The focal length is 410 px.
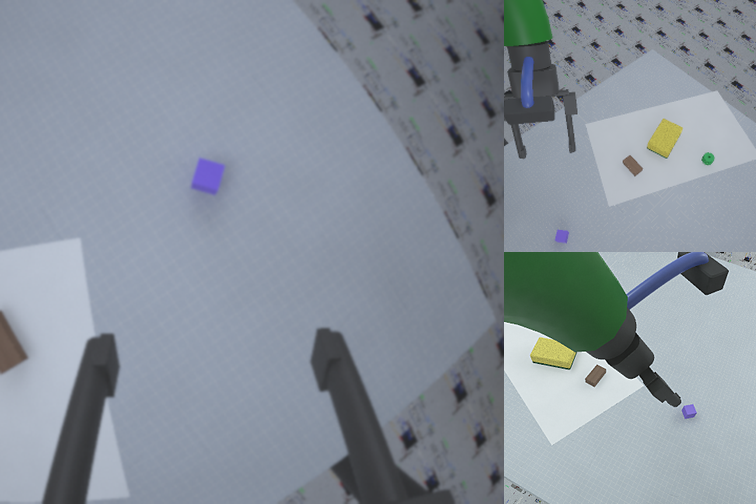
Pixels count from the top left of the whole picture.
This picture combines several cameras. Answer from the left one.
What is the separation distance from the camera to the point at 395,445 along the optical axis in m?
1.395

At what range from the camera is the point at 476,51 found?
1578mm

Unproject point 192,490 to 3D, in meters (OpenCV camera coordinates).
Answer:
(-0.051, 0.230, 0.348)

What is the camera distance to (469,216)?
150.0cm

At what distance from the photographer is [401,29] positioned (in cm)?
149.7

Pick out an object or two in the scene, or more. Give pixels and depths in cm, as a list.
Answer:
- cube (207, 176): 34.2 cm
- block (0, 342): 30.6 cm

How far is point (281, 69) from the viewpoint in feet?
1.265

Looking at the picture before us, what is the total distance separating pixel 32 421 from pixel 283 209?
30.9cm

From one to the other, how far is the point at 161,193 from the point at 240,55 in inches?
6.37

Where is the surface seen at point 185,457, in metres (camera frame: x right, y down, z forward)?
(-0.058, 0.192, 0.349)

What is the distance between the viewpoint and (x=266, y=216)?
374 millimetres

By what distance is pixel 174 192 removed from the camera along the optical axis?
0.359 metres

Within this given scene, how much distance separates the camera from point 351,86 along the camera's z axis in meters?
0.400
